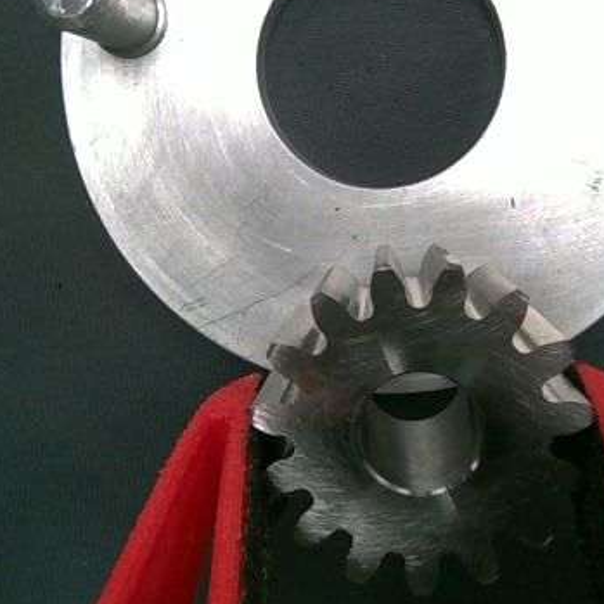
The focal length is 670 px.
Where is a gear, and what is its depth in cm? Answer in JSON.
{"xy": [424, 426], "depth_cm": 9.1}
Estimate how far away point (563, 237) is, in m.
0.135
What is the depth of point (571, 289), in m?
0.136
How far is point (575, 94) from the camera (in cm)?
13.2
